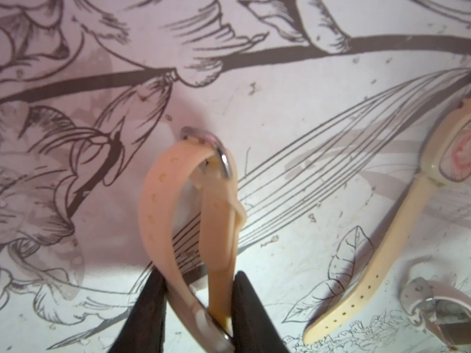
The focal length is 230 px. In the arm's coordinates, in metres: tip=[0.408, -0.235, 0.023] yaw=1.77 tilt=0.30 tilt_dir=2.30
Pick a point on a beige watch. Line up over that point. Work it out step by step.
Beige watch: at (457, 148)
Going straight down, the gripper lands at: (200, 283)
Offset right in the image ≈ 0.124 m
Offset up in the image ≈ 0.043 m
Image right, in the arm's axes = (cos(yaw), sin(yaw)) = (cos(1.77), sin(1.77)) = (-0.198, 0.980)
Image up, in the arm's axes = (-sin(yaw), cos(yaw)) = (-0.980, -0.198)
Move = offset right * image right + offset up * image up = 0.124 * (-0.198, 0.980) + 0.043 * (-0.980, -0.198) = (-0.067, 0.113) m
Target = tip + move = (0.408, -0.235) + (-0.067, 0.113) = (0.341, -0.122) m
Length of the move = sqrt((-0.067)^2 + 0.113^2) = 0.131 m
Lined up before moving (within 0.02 m)? 0.131 >= 0.02, so no
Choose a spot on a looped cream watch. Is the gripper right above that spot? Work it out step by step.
Looped cream watch: at (199, 159)
Going straight down, the gripper lands at: (200, 283)
Offset right in the image ≈ -0.002 m
Offset up in the image ≈ 0.051 m
Image right, in the arm's axes = (cos(yaw), sin(yaw)) = (cos(1.77), sin(1.77)) = (-0.198, 0.980)
Image up, in the arm's axes = (-sin(yaw), cos(yaw)) = (-0.980, -0.198)
Move = offset right * image right + offset up * image up = -0.002 * (-0.198, 0.980) + 0.051 * (-0.980, -0.198) = (-0.050, -0.012) m
Target = tip + move = (0.408, -0.235) + (-0.050, -0.012) = (0.358, -0.247) m
Length of the move = sqrt((-0.050)^2 + (-0.012)^2) = 0.051 m
Lined up (within 0.02 m)? 0.051 >= 0.02, so no
